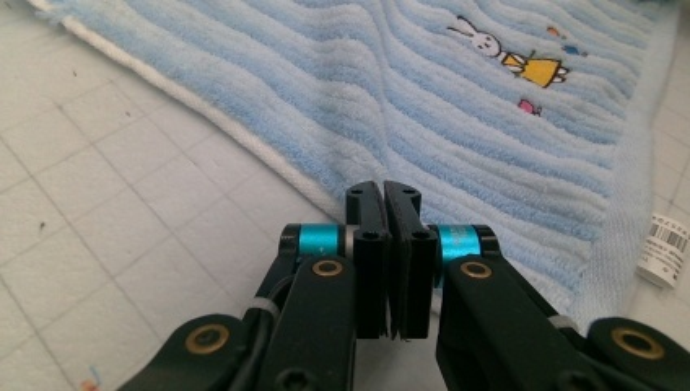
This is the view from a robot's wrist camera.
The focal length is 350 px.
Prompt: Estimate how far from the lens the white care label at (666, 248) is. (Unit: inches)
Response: It's roughly 5.0 inches from the lens.

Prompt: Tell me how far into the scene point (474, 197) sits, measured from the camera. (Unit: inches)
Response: It's 5.1 inches away.

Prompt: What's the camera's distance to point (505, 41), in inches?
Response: 7.2 inches.

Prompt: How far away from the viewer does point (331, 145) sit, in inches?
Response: Somewhere near 5.2 inches.

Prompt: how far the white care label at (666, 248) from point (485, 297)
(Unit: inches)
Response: 4.4 inches or so.

